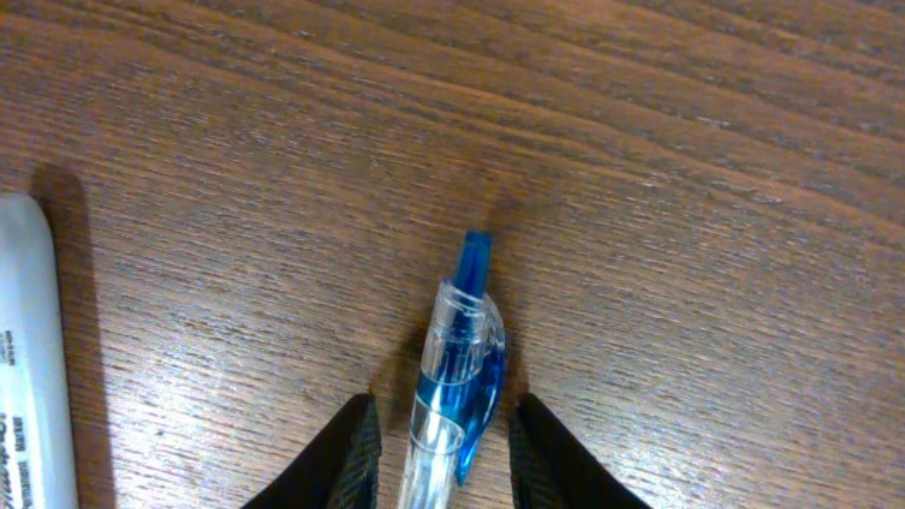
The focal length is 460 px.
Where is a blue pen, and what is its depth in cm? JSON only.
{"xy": [463, 358], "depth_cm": 8.5}
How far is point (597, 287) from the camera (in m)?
0.090
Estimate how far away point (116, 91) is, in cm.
8.5
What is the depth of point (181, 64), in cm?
8.3
